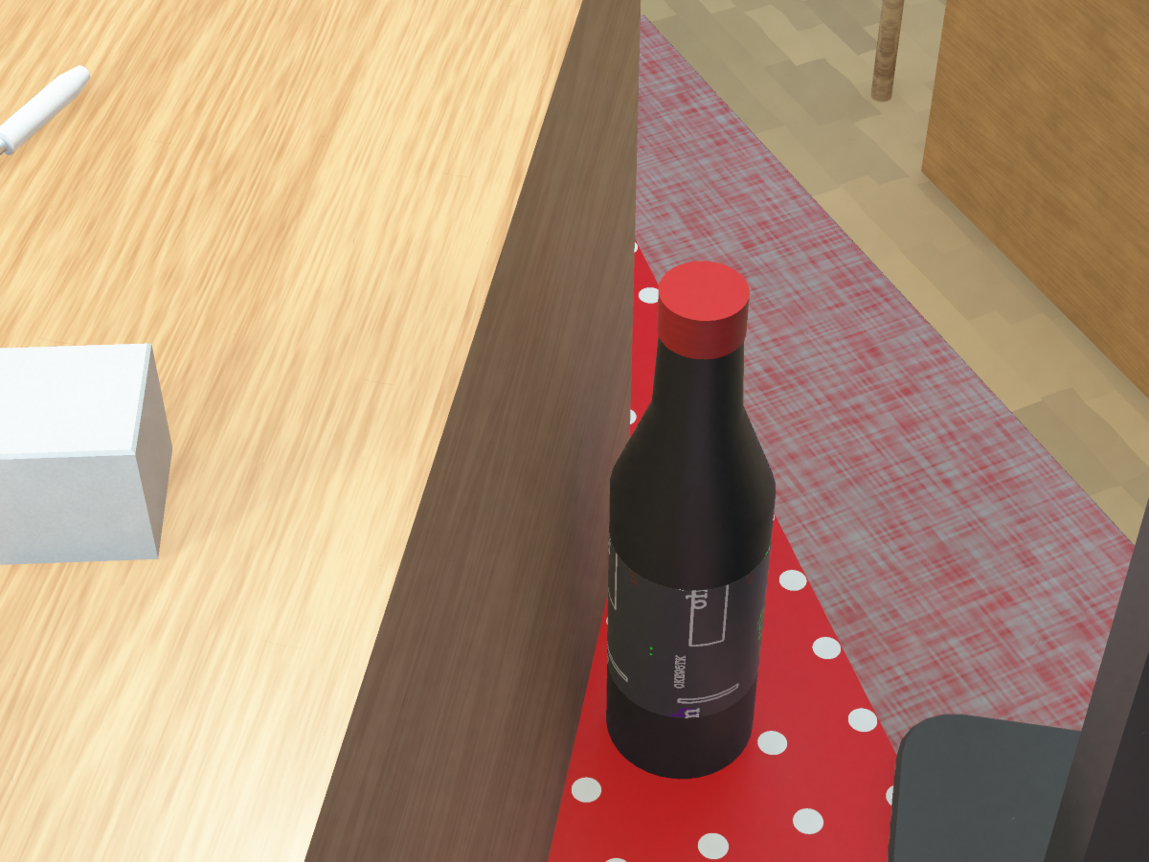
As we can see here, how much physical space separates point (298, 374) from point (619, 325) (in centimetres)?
32.3

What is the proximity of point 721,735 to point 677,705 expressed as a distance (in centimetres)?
3.0

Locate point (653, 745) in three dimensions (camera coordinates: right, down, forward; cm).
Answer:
(3.1, 12.4, 79.7)

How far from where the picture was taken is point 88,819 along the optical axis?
1.283 ft

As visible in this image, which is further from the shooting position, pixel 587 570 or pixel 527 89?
pixel 587 570

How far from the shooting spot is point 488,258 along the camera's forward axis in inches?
20.07

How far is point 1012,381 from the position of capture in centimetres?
233.8

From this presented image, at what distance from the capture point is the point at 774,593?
877mm

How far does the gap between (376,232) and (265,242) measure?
0.092 feet

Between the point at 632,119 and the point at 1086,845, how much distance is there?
0.994 ft

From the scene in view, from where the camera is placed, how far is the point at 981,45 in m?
2.392

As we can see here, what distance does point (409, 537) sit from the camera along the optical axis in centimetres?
44.4

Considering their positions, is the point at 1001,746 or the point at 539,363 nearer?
the point at 539,363

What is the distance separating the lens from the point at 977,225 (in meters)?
2.529

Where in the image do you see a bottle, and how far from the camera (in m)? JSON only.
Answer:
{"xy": [689, 541], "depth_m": 0.710}

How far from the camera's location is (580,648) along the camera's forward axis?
801mm

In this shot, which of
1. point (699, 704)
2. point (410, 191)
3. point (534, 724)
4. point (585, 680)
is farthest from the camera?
point (585, 680)

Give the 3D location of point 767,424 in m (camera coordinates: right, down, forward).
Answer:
(0.091, -0.003, 0.953)
